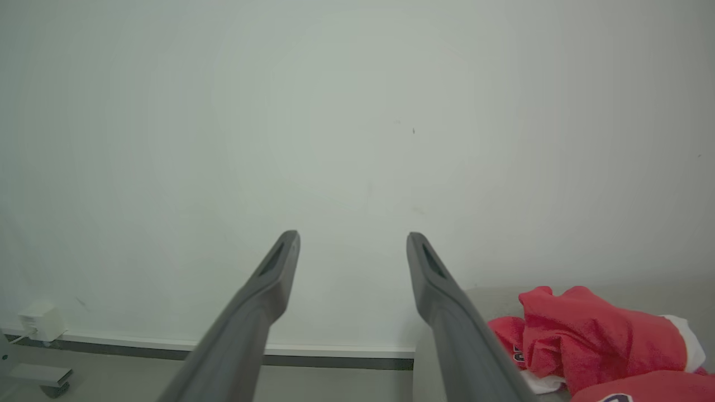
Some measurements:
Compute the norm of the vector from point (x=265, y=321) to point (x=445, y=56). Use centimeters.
52.7 cm

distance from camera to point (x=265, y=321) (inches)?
3.1 in

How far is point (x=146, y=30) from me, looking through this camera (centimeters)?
47.6 cm

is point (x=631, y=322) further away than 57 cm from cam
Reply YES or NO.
NO

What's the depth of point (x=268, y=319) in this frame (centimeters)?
8.0 cm

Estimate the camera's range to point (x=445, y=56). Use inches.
18.1 in

